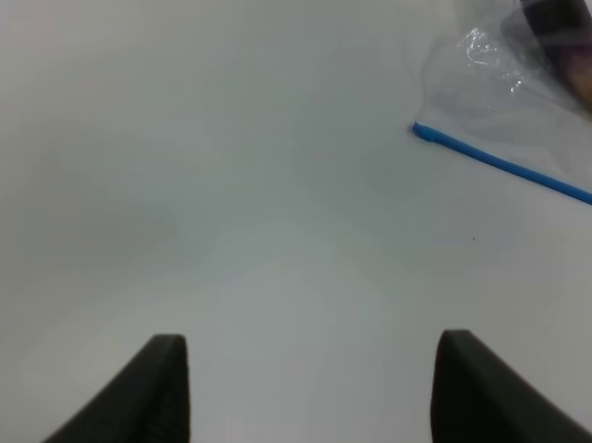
### Q: distance between the surface at x=329, y=104 and the surface at x=509, y=342?
20.5 centimeters

### How far into the scene is the surface at x=202, y=292, counting from the camera?
37.6 centimeters

### What's the distance between the surface at x=144, y=265 and the surface at x=416, y=403?
16.9 centimeters

### How far away from the viewer does the surface at x=509, y=342 sit?
38.4 centimeters

